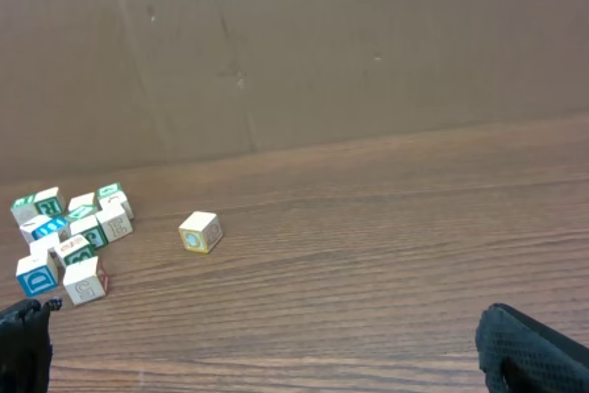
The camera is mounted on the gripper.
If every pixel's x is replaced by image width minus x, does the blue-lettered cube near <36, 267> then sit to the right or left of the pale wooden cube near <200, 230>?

right

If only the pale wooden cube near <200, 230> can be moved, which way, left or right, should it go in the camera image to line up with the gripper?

right

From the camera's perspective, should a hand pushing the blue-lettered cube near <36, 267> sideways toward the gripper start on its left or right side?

left

